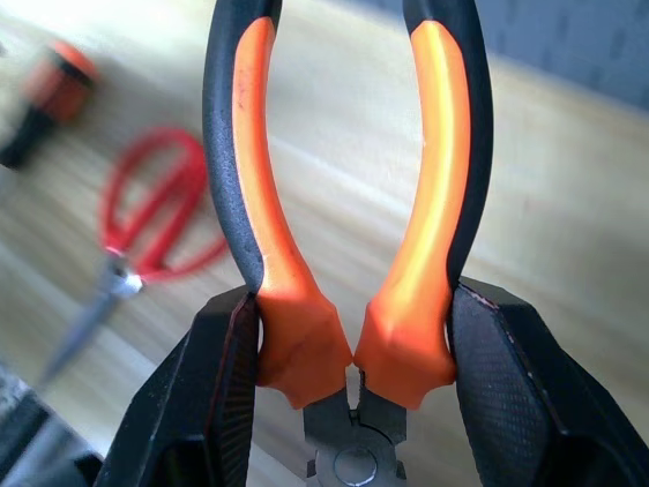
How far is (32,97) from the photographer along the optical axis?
0.28 meters

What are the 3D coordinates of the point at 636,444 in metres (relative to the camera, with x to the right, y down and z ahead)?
(0.041, 0.027, 0.061)

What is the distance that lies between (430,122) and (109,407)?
0.23 meters

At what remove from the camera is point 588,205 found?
0.738 feet

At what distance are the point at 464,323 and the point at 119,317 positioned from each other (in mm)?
218

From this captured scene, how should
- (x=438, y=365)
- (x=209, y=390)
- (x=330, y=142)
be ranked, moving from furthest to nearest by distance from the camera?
1. (x=330, y=142)
2. (x=438, y=365)
3. (x=209, y=390)

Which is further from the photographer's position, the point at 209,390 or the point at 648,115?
the point at 648,115

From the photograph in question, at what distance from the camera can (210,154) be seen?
0.282ft

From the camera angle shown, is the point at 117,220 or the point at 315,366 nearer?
the point at 315,366

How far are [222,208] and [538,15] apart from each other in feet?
0.68

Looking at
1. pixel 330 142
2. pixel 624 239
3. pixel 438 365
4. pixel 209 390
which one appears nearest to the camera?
pixel 209 390

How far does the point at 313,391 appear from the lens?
91 mm

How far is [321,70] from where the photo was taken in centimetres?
27.2

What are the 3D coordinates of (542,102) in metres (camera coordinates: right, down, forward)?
(0.115, -0.075, 0.244)

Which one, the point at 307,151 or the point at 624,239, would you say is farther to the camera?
the point at 307,151

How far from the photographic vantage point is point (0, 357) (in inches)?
10.03

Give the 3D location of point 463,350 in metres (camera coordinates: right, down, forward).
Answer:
(0.026, 0.020, 0.085)

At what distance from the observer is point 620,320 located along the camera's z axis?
0.684 ft

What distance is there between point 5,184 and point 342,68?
22.8 centimetres

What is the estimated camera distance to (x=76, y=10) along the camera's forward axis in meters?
0.32

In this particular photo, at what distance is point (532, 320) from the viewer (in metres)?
0.07

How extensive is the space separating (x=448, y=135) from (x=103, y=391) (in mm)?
231

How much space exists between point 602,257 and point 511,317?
17.6cm
